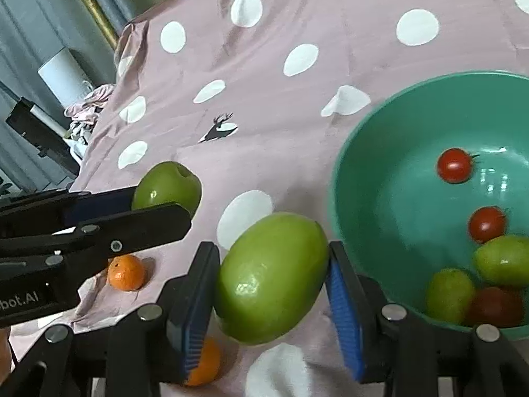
**Question:** In a per-half count of items, which half's total, left or right, does the smaller green fruit at pixel (168,183) not add to?
a) right
b) left
**Answer:** a

**Question:** If the larger green fruit at pixel (273,271) were moved slightly leftward in the frame, would it get farther from the smaller green fruit at pixel (168,183) in the image?
a) yes
b) no
**Answer:** b

**Question:** If I tell someone to run a cable straight from the camera to one object, which needs more cable, the larger green fruit at pixel (273,271) or the smaller green fruit at pixel (168,183)?
a) the larger green fruit
b) the smaller green fruit
**Answer:** b

**Question:** If someone denied that the larger green fruit at pixel (273,271) is nearer the camera than the smaller green fruit at pixel (168,183), would they be wrong or right?
a) right
b) wrong
**Answer:** b

